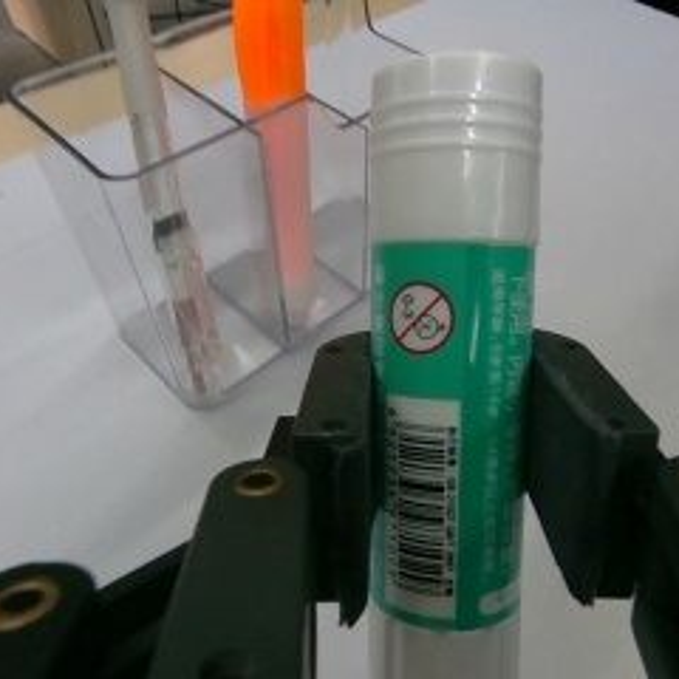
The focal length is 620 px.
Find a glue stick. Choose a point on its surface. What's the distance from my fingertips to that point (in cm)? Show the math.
Where the fingertips would meet: pixel (448, 380), depth ≈ 11.4 cm
Glue stick: pixel (456, 103), depth ≈ 7.3 cm
Ahead = object depth − fingertip depth = 7.3 − 11.4 = -4.1 cm
Right of the fingertips ≈ -0.2 cm
Down from the fingertips ≈ -3.6 cm
Straight-line distance = √(ahead² + right² + down²) = √((-4.1)² + (-0.2)² + (-3.6)²) = 5.5 cm
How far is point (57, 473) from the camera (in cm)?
20.4
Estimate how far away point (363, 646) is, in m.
0.176
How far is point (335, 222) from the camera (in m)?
0.215
